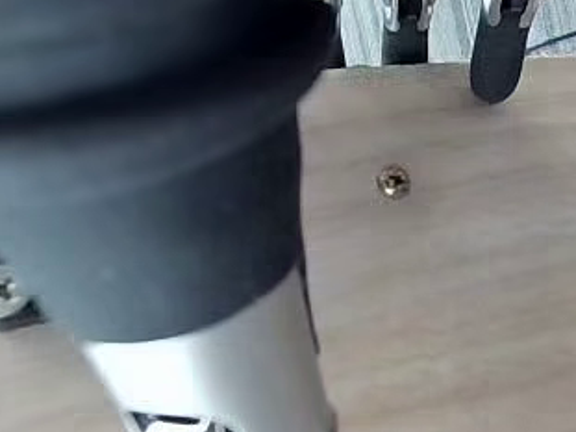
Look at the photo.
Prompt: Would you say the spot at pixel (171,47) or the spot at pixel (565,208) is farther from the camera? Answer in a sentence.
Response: The more distant is the spot at pixel (565,208).

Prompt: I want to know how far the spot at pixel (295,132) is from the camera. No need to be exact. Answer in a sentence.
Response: The camera is 5 cm from the spot at pixel (295,132).

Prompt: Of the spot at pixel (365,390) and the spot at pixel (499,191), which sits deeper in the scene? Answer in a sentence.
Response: The spot at pixel (499,191) is more distant.

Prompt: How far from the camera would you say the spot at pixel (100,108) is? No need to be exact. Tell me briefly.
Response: Roughly 4 cm from the viewpoint.

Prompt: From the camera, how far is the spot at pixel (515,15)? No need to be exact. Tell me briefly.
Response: Maybe 14 cm.

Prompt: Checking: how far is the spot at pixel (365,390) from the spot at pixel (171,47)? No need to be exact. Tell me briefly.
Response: roughly 11 cm

